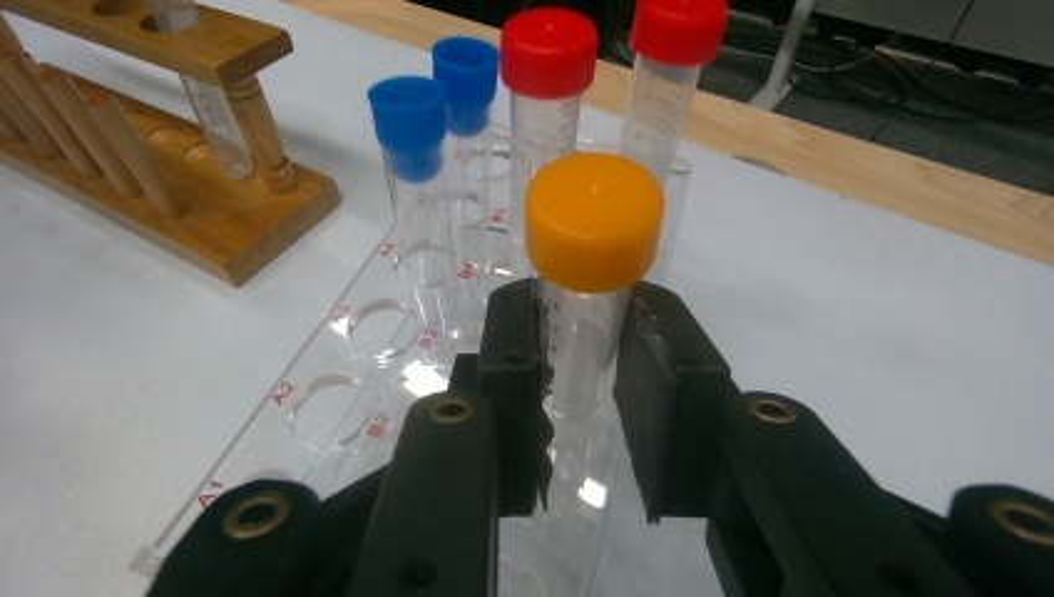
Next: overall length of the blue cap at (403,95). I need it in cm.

2.2

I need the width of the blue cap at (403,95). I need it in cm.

1.5

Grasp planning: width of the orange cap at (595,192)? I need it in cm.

1.6

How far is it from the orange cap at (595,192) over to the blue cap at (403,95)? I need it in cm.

6.6

